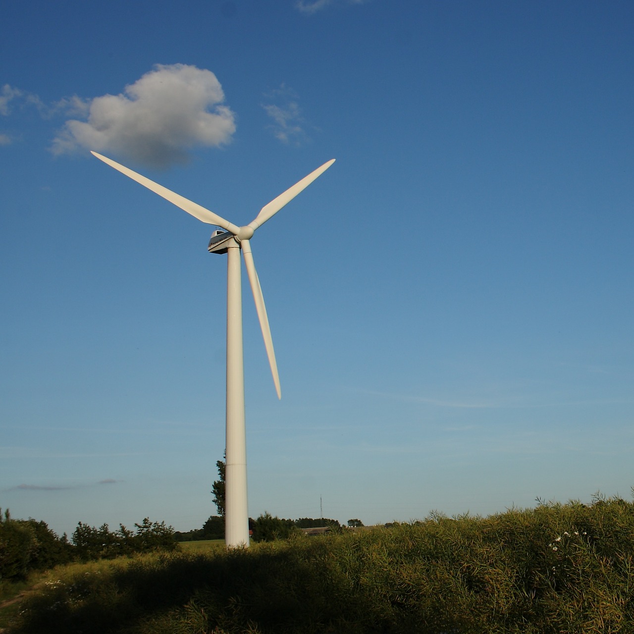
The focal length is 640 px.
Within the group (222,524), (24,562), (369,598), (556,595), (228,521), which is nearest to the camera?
(556,595)

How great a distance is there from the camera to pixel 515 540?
16.5 metres

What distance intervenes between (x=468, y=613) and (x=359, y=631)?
2704 millimetres

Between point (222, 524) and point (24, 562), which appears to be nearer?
point (24, 562)

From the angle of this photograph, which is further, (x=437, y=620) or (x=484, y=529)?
(x=484, y=529)

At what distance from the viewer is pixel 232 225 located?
3173cm

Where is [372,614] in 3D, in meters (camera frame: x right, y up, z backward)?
(1.38, -7.38, -15.80)

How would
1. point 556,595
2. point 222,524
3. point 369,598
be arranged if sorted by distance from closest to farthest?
point 556,595 < point 369,598 < point 222,524

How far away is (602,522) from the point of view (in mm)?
15664

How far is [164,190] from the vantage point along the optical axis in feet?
106

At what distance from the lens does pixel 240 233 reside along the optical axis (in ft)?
104

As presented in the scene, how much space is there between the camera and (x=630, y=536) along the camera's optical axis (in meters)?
14.7

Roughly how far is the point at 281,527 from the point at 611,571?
26583mm

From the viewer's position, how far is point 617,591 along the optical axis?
12.8 meters

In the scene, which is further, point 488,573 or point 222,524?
point 222,524

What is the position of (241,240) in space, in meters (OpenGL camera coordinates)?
(-3.77, 3.82, -31.88)

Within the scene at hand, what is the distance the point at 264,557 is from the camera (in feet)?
66.3

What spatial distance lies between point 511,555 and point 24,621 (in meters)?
17.6

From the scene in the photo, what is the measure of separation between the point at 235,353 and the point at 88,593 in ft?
36.3

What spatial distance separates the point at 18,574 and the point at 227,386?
80.6ft

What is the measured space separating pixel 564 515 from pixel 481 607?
13.3 ft

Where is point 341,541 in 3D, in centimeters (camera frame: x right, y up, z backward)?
(79, -719, -2045)

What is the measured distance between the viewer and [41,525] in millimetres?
50094
